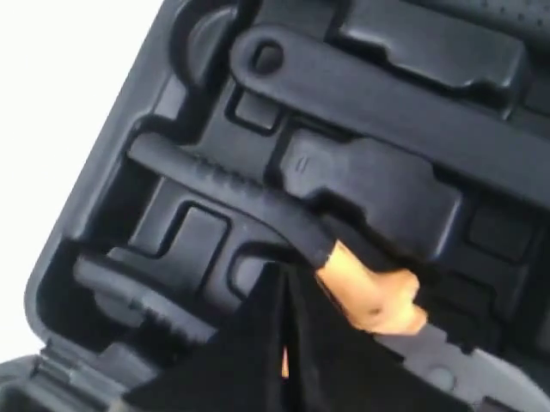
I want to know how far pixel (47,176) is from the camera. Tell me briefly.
Maybe 6.6 inches.
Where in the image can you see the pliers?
(369,300)
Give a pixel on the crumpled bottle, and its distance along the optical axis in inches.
This photo doesn't show any crumpled bottle.
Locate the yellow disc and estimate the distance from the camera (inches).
There isn't a yellow disc in this view.
